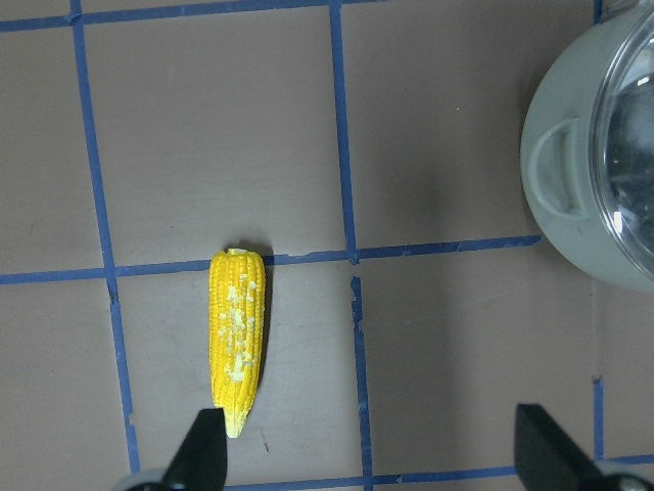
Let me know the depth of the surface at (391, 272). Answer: Around 46.5 cm.
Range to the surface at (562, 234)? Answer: 39.5 cm, roughly.
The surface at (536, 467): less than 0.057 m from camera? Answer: No
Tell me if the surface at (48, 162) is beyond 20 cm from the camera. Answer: Yes
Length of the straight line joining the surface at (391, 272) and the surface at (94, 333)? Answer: It comes to 30.2 cm.
